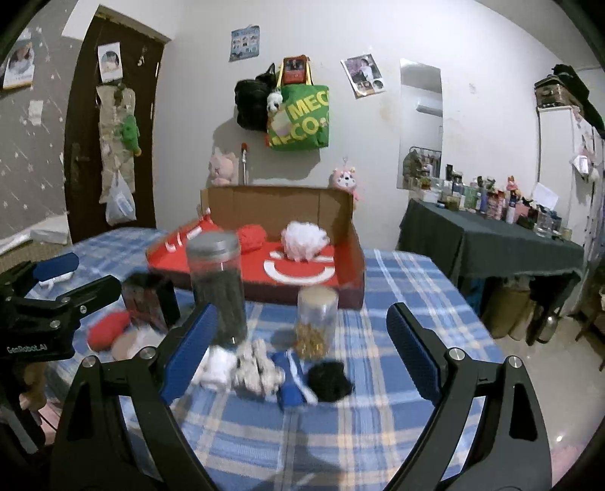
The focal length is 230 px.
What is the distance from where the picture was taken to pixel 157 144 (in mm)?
1427

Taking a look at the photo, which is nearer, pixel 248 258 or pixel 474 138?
pixel 248 258

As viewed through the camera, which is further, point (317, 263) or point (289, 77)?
point (289, 77)

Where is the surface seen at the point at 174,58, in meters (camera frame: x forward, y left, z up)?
(1.178, 0.964, 1.399)

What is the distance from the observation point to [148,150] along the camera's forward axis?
138.6 centimetres

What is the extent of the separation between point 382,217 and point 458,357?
4.686 ft

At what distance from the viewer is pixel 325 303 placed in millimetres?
211

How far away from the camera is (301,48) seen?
110.6 cm

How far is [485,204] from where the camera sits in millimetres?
1042

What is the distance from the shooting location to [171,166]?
1.469m

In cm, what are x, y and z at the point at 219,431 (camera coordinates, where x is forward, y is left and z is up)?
(13.9, 6.8, -16.1)

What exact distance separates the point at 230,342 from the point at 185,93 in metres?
1.730

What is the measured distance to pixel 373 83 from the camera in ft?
3.720

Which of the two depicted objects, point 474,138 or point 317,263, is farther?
point 474,138

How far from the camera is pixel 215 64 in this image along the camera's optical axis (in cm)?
119.1

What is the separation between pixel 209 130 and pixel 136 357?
5.294 ft

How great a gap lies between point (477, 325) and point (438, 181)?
124.2 cm

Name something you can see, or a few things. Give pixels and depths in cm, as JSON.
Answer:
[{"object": "small jar", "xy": [316, 321], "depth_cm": 21.4}, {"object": "white ball", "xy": [304, 235], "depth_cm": 47.0}, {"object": "black pom-pom", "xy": [328, 380], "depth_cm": 17.8}, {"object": "blue strip", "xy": [291, 382], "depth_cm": 18.8}, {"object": "white puff", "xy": [217, 368], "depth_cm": 19.1}]
